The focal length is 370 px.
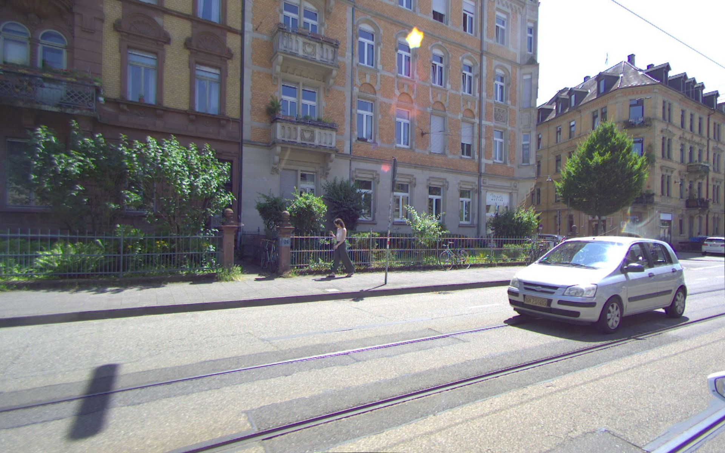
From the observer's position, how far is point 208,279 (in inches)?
370

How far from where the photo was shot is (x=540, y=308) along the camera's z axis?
7333 millimetres

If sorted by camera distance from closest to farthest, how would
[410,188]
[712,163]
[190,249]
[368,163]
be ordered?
[190,249] < [368,163] < [410,188] < [712,163]

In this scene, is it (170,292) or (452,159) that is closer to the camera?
(170,292)

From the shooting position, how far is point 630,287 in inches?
248

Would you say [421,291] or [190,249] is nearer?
[421,291]

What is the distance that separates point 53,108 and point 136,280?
27.4ft

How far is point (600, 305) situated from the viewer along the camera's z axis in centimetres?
600

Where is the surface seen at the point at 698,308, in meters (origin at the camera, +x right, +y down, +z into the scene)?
(6.85, 1.56, 7.65)

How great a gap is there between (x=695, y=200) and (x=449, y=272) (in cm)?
4216

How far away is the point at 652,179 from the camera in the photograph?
119ft

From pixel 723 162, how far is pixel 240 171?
2321 inches

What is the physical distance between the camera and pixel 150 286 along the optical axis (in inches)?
328

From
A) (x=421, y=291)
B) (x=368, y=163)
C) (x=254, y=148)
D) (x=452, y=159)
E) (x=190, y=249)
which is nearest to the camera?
(x=421, y=291)

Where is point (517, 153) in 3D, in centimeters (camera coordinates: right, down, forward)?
(1051, -506, 2566)

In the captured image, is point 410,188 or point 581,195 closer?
point 410,188

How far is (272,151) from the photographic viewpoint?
53.4ft

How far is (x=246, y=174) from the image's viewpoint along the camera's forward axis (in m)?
16.3

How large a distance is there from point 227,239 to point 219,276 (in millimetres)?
1036

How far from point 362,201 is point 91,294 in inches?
496

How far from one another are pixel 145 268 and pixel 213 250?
1705 millimetres

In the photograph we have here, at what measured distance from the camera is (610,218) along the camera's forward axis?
37.6 meters

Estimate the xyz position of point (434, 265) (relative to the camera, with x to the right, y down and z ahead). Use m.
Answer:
(2.63, 1.30, 14.07)
